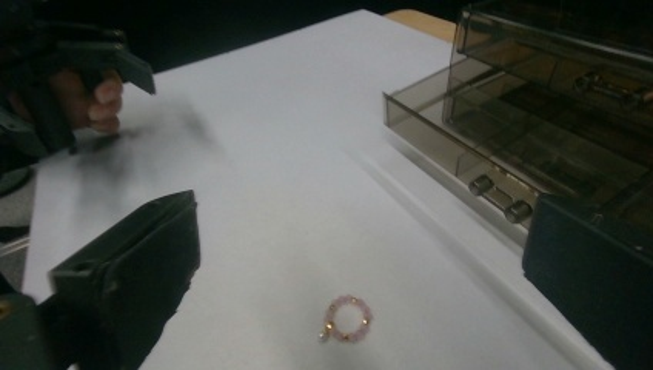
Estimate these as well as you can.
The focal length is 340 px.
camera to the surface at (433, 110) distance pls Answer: 0.304m.
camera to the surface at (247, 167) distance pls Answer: 0.304m.
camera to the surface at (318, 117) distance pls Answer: 0.350m.
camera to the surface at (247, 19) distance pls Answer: 0.550m.
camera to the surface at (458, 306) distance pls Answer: 0.192m.
